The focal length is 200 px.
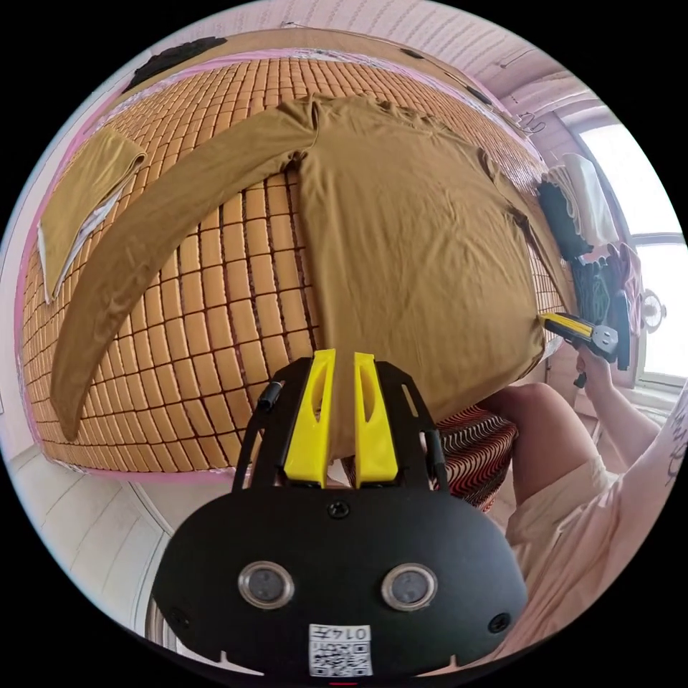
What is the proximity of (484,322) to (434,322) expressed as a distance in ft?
0.387

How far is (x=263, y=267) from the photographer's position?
205 mm

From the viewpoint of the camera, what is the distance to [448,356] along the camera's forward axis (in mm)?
281

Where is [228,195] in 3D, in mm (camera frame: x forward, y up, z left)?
(177, 188, 144)

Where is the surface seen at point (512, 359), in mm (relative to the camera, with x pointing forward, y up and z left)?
(328, -19, -337)

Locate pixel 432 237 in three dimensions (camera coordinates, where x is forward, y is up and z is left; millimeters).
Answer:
(264, 171, -130)

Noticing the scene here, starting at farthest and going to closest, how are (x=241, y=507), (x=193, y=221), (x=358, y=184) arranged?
(x=358, y=184) → (x=193, y=221) → (x=241, y=507)

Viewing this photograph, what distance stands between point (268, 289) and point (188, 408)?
6.65 inches

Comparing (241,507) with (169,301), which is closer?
(241,507)

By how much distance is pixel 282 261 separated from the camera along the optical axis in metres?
0.211

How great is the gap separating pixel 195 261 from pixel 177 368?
0.125 m

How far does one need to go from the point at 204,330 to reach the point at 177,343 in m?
0.039

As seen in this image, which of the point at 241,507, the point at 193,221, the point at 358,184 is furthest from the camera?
the point at 358,184

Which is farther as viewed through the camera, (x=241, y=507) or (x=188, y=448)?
(x=188, y=448)

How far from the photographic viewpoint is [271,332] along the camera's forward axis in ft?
0.698

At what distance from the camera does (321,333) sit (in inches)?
8.96

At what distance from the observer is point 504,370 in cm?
32.5

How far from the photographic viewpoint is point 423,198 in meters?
0.258

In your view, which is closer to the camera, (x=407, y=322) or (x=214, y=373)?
(x=214, y=373)

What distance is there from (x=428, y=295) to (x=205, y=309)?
0.284m

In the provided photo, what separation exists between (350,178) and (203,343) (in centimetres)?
28.6

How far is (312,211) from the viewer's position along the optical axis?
0.211 m

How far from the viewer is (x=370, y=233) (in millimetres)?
235
